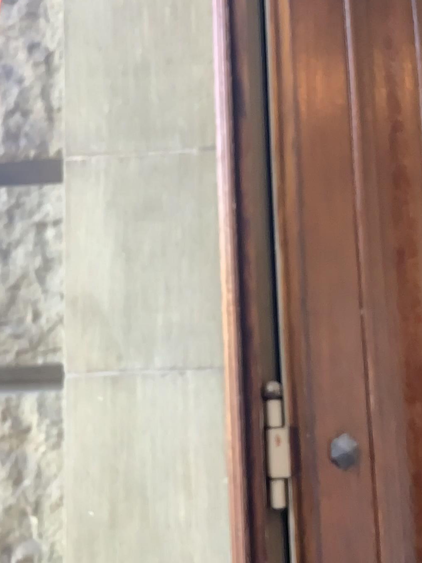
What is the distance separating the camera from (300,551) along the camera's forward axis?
49.6 inches

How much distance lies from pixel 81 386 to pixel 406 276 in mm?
750

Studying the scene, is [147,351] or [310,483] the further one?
[147,351]

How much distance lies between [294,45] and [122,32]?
461mm

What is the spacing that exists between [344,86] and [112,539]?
1.09 meters

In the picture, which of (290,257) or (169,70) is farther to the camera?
(169,70)

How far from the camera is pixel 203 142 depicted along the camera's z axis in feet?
5.12

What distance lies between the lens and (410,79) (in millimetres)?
1445

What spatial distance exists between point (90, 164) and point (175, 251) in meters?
0.29

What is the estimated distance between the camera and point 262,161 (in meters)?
1.39

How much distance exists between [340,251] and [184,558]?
2.41ft

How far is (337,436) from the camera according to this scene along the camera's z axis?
1293mm

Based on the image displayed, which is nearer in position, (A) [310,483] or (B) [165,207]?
(A) [310,483]

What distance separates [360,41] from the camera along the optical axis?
57.0 inches

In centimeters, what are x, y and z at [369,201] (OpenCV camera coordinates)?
(32, -16, 139)

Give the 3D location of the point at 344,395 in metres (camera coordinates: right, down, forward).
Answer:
(0.26, 0.22, 1.31)

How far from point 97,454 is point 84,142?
719 mm

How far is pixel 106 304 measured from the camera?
1.54 meters

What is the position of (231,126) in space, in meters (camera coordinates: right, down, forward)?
(0.04, -0.30, 1.33)

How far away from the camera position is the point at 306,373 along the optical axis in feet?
4.26

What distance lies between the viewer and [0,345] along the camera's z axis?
1.66 metres
